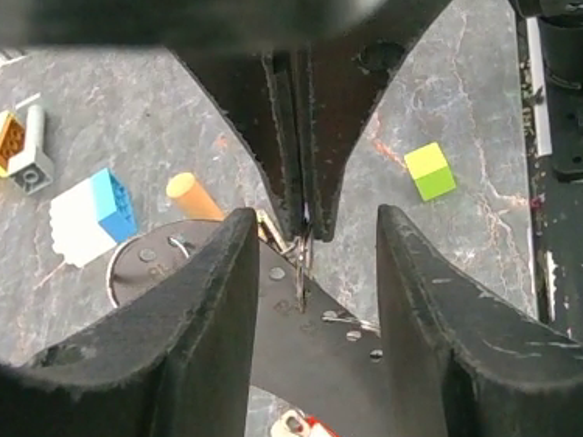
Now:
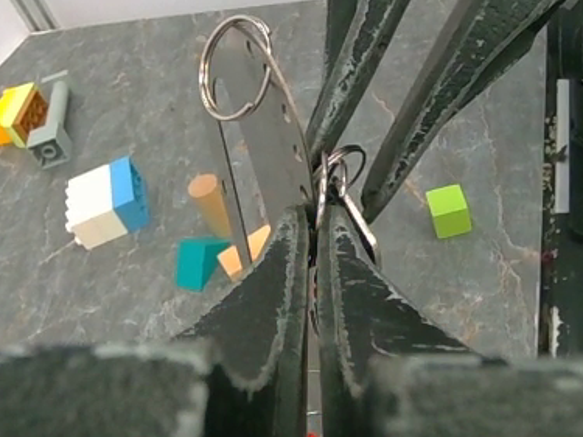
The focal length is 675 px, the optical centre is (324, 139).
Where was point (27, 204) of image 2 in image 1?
[16, 232]
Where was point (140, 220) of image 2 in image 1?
[127, 229]
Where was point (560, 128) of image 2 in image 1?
[534, 70]
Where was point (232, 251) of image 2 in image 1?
hidden
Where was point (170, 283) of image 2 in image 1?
hidden
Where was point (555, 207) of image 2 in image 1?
[538, 151]
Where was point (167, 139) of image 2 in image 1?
[146, 145]
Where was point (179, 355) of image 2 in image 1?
on the gripper
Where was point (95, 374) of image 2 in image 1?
on the gripper
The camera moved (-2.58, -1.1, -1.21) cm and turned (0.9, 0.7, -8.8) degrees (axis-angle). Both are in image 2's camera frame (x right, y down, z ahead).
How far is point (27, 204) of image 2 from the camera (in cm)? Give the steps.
In image 1: (16, 232)
Lens distortion: small
Corrected for the turn = (16, 232) rotated by (-0.9, -0.7, 8.8) degrees = (-6, 194)
Parallax in x = -6 - 27 = -33 px
Pixels from centre = -6 - 324 = -330 px
Depth = (focal length * move right - pixels from centre * move ahead) / parallax = (675 * (-2.58) - (-330) * (-1.21)) / (-33) = (-1741.5 - 399.3) / (-33) = -2140.8 / (-33) = 64.9 cm
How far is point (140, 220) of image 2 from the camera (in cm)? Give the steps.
In image 1: (127, 229)
Lens distortion: small
Corrected for the turn = (127, 229) rotated by (-0.9, -0.7, 8.8) degrees = (105, 208)
Parallax in x = 105 - 140 = -35 px
Pixels from centre = 105 - 324 = -219 px
Depth = (focal length * move right - pixels from centre * move ahead) / parallax = (675 * (-2.58) - (-219) * (-1.21)) / (-35) = (-1741.5 - 264.99) / (-35) = -2006.49 / (-35) = 57.3 cm
